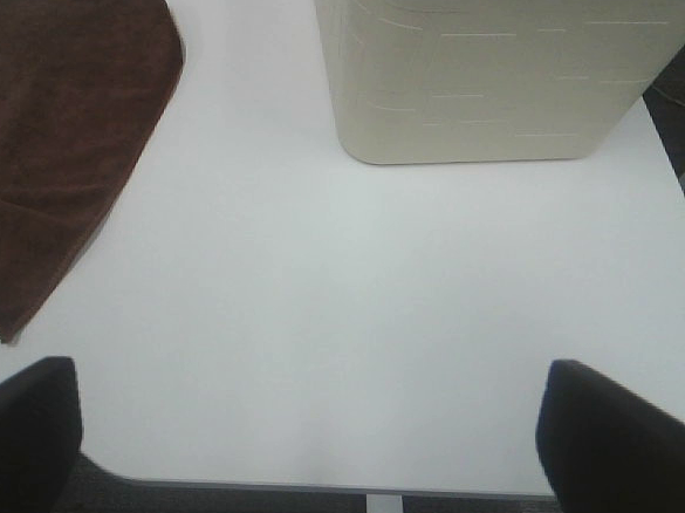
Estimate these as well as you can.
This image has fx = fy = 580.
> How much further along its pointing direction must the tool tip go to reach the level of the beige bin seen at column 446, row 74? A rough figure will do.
28 centimeters
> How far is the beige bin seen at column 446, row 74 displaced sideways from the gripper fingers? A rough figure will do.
right 9 centimeters
